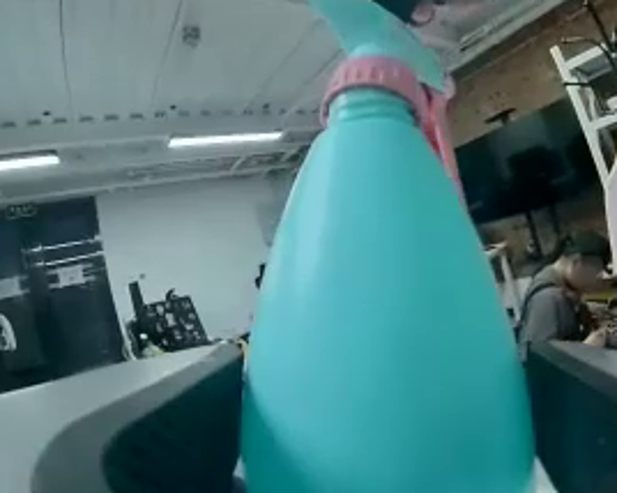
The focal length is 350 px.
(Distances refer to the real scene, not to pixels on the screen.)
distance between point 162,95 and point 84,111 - 77 cm.
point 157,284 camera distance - 480 cm.
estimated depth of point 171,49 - 242 cm.
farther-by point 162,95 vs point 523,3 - 94 cm.
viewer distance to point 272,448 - 7 cm.
